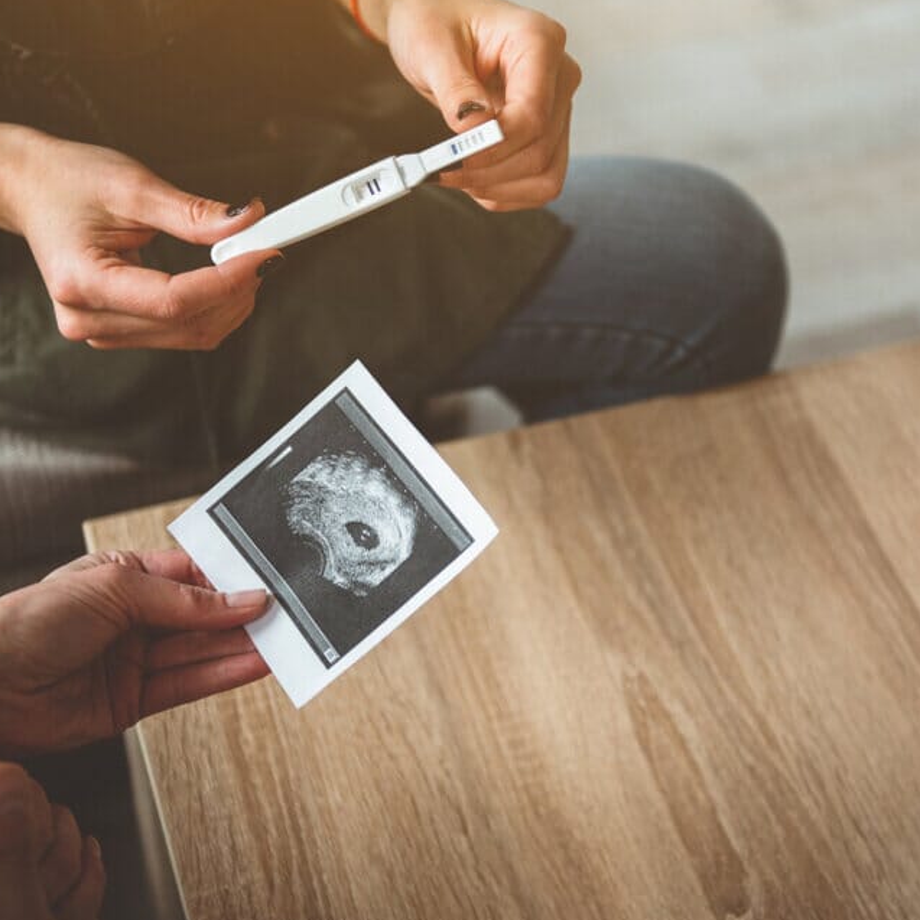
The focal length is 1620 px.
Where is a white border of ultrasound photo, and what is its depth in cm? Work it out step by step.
Location: (244, 574)
Opposite edges: (250, 634), (421, 435)
Apparent size = √((421 − 250)² + (634 − 435)²) = 262 px
Physical size ≈ 11.5 cm
Depth = focal length × physical size ÷ apparent size = 1620 × 11.5 ÷ 262 = 71.1 cm
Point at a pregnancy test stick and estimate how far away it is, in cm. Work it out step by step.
Location: (354, 195)
Opposite edges: (213, 256), (498, 129)
Apparent size = √((498 − 213)² + (256 − 129)²) = 312 px
Physical size ≈ 12.8 cm
Depth = focal length × physical size ÷ apparent size = 1620 × 12.8 ÷ 312 = 66.5 cm
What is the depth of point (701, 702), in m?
0.749
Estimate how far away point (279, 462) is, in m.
0.714
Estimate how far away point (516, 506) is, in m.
0.800
